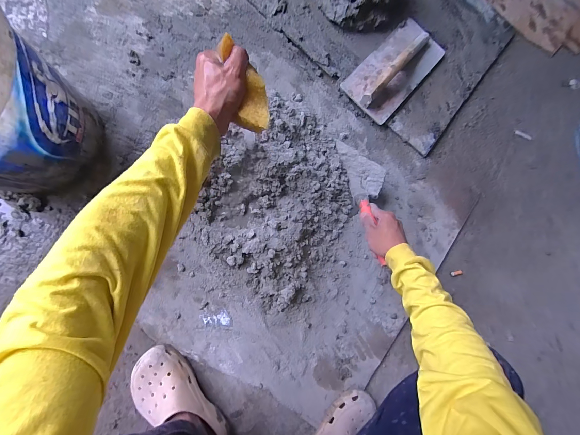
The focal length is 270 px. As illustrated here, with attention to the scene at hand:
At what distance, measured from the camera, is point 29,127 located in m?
0.409

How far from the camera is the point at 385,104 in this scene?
2.343 feet

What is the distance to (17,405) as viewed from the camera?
6.42 inches

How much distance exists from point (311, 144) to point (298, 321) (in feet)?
1.398

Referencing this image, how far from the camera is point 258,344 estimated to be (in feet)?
2.039

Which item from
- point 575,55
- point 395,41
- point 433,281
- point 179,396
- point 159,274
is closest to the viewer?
point 433,281

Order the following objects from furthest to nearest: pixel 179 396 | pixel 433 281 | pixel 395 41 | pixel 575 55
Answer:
1. pixel 575 55
2. pixel 395 41
3. pixel 179 396
4. pixel 433 281

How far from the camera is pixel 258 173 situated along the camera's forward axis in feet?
2.007

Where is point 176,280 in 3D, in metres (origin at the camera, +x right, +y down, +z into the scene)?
(-0.251, 0.140, 0.605)

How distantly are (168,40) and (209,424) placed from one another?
859 mm

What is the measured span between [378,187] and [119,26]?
28.34 inches

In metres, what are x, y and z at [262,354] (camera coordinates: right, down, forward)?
(-0.061, 0.310, 0.619)

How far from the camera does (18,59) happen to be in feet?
1.236

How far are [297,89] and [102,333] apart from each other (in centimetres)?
66.6

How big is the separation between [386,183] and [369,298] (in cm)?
29.8

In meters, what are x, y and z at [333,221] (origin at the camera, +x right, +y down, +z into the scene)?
(0.107, 0.009, 0.671)

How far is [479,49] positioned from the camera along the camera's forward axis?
78.9 centimetres

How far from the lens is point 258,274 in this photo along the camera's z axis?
61.1cm

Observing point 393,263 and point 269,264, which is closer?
point 393,263

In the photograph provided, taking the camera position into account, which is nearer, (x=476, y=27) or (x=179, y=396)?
(x=179, y=396)

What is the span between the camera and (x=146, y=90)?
2.108 feet

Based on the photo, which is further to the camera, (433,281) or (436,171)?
(436,171)

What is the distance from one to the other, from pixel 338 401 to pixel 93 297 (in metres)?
0.608
